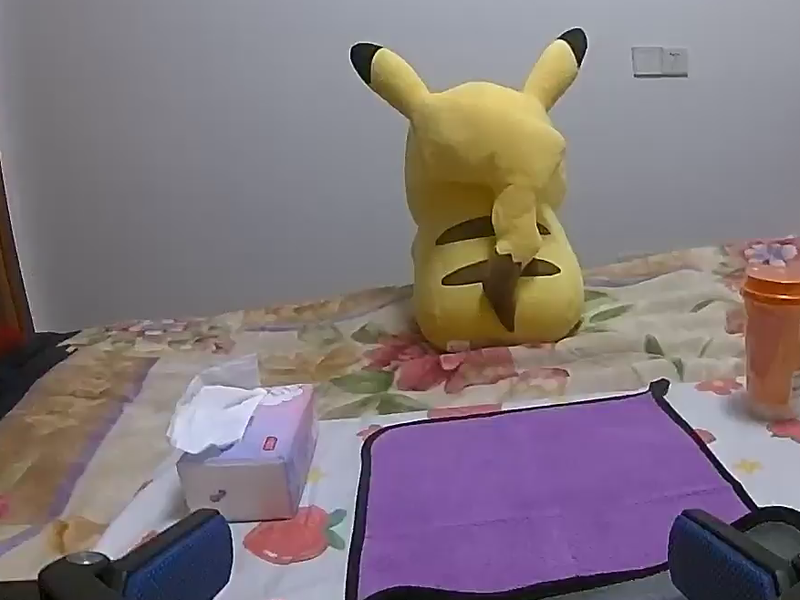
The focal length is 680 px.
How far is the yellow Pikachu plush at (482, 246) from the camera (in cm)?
91.7
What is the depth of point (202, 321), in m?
1.121
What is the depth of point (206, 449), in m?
0.499
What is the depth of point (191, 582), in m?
0.115
